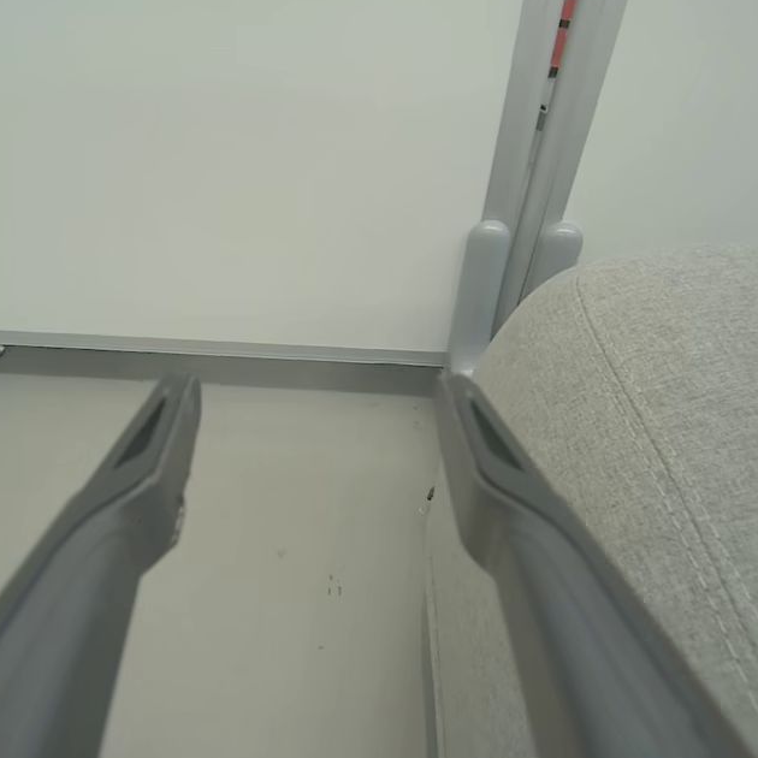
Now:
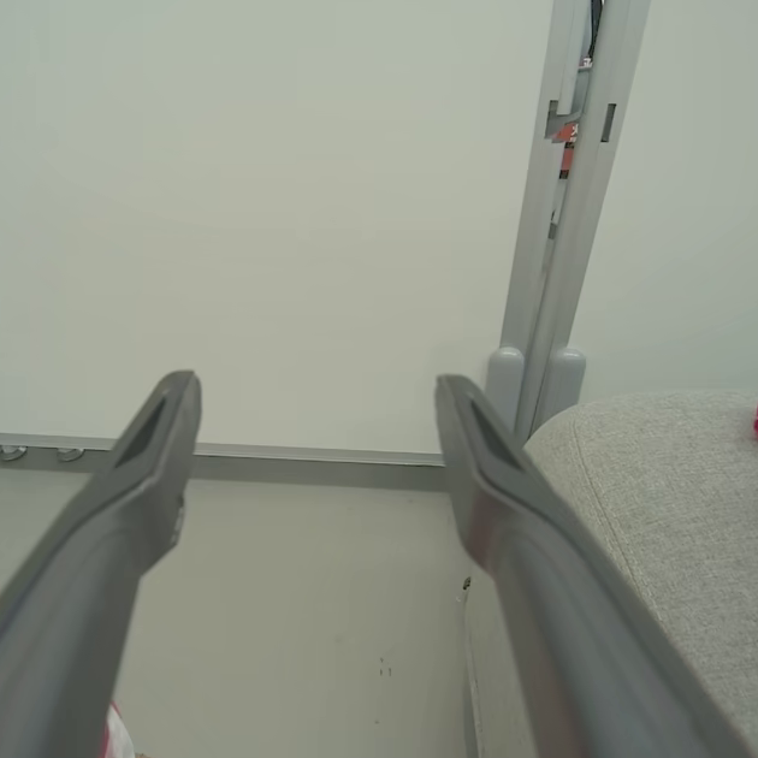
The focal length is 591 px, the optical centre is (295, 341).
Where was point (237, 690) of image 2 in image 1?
[160, 612]
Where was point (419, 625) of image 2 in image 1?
[375, 539]
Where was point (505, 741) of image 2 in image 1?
[467, 691]
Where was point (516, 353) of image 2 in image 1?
[501, 227]
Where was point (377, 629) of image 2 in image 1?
[326, 544]
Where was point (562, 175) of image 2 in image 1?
out of view
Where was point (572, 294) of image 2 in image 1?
[572, 154]
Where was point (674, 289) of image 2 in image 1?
[695, 149]
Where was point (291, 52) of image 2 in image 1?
out of view
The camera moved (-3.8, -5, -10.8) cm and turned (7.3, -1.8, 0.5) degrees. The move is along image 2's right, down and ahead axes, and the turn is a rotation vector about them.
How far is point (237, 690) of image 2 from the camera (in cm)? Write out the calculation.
Match in image 1: (160, 612)
Lens distortion: small
Corrected for the turn = (160, 612) rotated by (-7.3, 1.8, -0.5) degrees = (173, 708)
Disparity in x = 173 - 237 = -64 px
Pixels from centre = 173 - 295 = -122 px
Depth = (focal length * move right - pixels from centre * move ahead) / disparity = (591 * (-3.8) - (-122) * (-10.8)) / (-64) = (-2245.8 - 1317.6) / (-64) = -3563.4 / (-64) = 55.7 cm
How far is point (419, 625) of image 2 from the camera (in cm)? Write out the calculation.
Match in image 1: (375, 539)
Lens distortion: small
Corrected for the turn = (375, 539) rotated by (-7.3, 1.8, -0.5) degrees = (401, 627)
Disparity in x = 401 - 419 = -18 px
Pixels from centre = 401 - 295 = 106 px
Depth = (focal length * move right - pixels from centre * move ahead) / disparity = (591 * (-3.8) - 106 * (-10.8)) / (-18) = (-2245.8 - (-1144.8)) / (-18) = -1101 / (-18) = 61.2 cm
